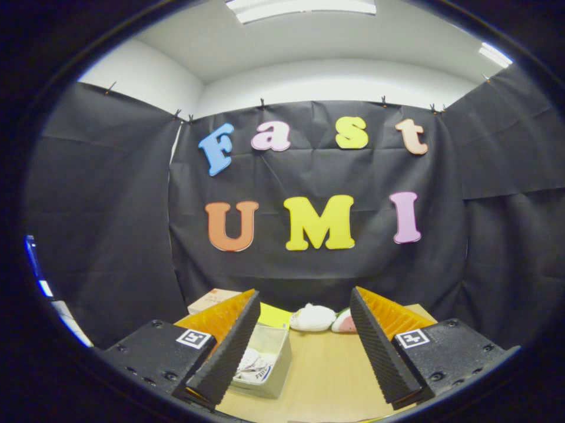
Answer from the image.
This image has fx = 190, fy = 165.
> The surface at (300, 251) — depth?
About 0.909 m
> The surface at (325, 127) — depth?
About 0.958 m
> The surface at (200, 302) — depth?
About 0.651 m
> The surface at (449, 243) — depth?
About 0.736 m
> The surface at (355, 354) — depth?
About 0.407 m
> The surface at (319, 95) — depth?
About 1.032 m
